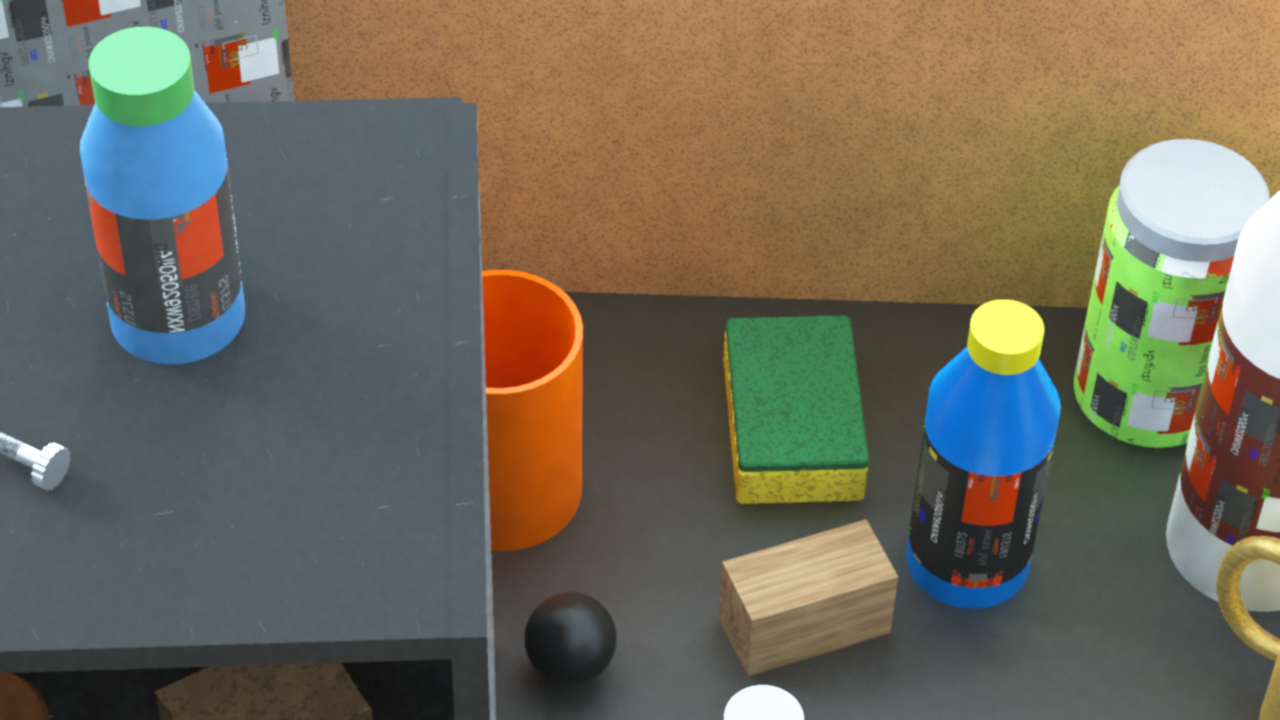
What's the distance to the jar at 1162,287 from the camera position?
It's 1.25 metres away.

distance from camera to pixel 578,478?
1.29 metres, roughly.

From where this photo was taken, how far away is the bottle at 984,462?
Close to 1.19 metres.

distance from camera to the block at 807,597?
I'd say 1.22 metres.

